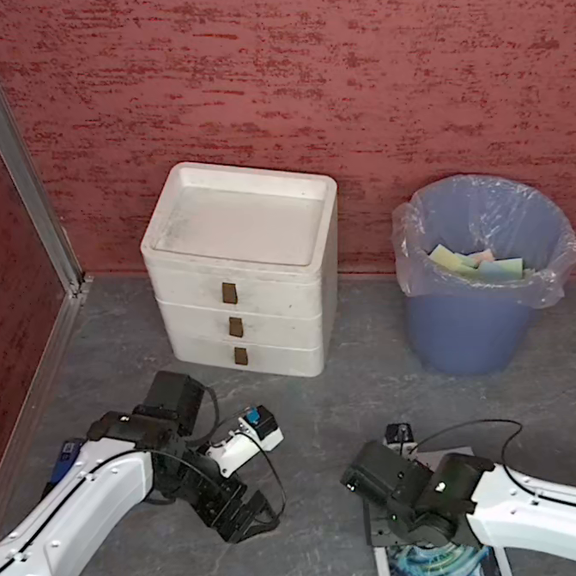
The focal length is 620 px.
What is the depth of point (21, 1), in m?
0.867
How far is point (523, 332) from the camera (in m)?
1.043
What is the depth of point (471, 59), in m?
0.921
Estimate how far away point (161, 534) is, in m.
0.903
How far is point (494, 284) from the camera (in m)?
0.843
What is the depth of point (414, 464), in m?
0.660
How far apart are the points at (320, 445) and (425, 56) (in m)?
0.612
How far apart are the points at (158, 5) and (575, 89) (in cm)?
62.9
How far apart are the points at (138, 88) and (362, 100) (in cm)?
34.7
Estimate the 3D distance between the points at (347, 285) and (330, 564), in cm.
54.5
